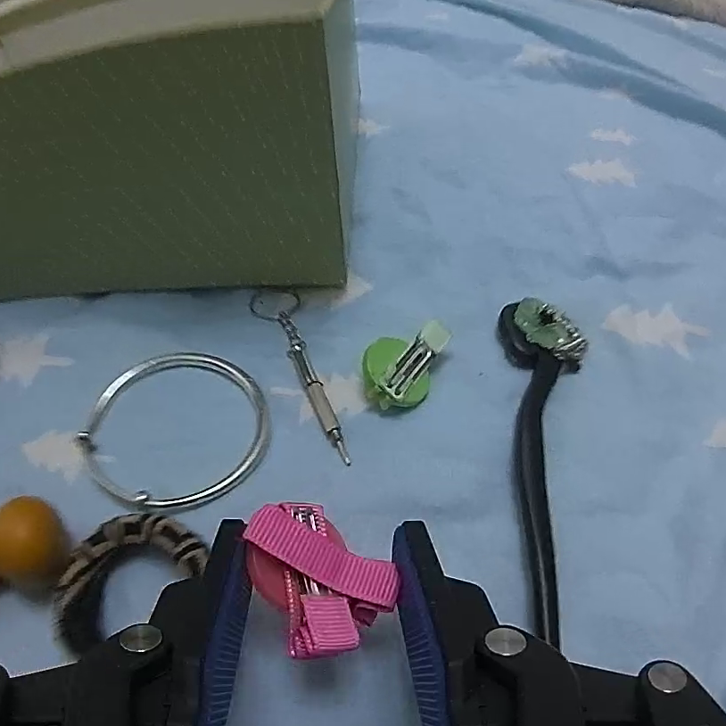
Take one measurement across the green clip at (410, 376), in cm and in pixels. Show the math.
True size ≈ 2.3 cm
Edges: (398, 337), (420, 404)
Size in pixels = √((420 − 398)² + (404 − 337)²) = 71 px
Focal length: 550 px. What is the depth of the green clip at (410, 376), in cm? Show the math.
Depth = focal length × true size ÷ size in pixels = 550 × 2.3 ÷ 71 = 17.8 cm
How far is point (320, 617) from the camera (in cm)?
9.9
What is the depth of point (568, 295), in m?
0.196
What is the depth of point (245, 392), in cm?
18.6
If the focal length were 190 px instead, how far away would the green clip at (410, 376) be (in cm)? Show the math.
Depth = focal length × true size ÷ size in pixels = 190 × 2.3 ÷ 71 = 6.2 cm
